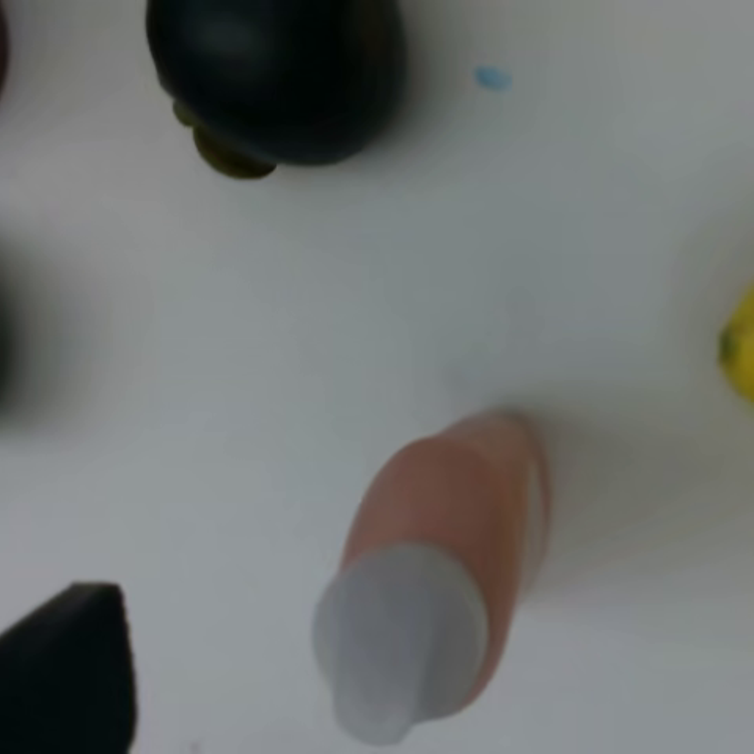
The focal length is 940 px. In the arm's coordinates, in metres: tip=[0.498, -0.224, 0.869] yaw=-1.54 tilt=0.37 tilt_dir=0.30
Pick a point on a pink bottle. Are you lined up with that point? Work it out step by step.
Pink bottle: at (429, 581)
Going straight down, the gripper lands at: (521, 524)
Gap right in the image: about -0.014 m
Gap up in the image: about -0.005 m
Image right, in the arm's axes = (cos(yaw), sin(yaw)) = (cos(-1.54), sin(-1.54)) = (0.031, -1.000)
Image up, in the arm's axes = (-sin(yaw), cos(yaw)) = (1.000, 0.031)
Move = gap right * image right + gap up * image up = -0.014 * (0.031, -1.000) + (-0.005) * (1.000, 0.031) = (-0.005, 0.014) m
Target = tip + move = (0.498, -0.224) + (-0.005, 0.014) = (0.493, -0.210) m
Distance to move = sqrt((-0.005)^2 + 0.014^2) = 0.015 m
Lined up (within 0.02 m)? 0.015 < 0.02, so yes
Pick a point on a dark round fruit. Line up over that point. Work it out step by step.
Dark round fruit: at (274, 80)
Going straight down, the gripper lands at: (521, 524)
Gap right in the image: about -0.055 m
Gap up in the image: about 0.095 m
Image right, in the arm's axes = (cos(yaw), sin(yaw)) = (cos(-1.54), sin(-1.54)) = (0.031, -1.000)
Image up, in the arm's axes = (-sin(yaw), cos(yaw)) = (1.000, 0.031)
Move = gap right * image right + gap up * image up = -0.055 * (0.031, -1.000) + 0.095 * (1.000, 0.031) = (0.093, 0.058) m
Target = tip + move = (0.498, -0.224) + (0.093, 0.058) = (0.591, -0.166) m
Distance to move = sqrt(0.093^2 + 0.058^2) = 0.110 m
Lined up already (within 0.02 m)? 0.110 >= 0.02, so no
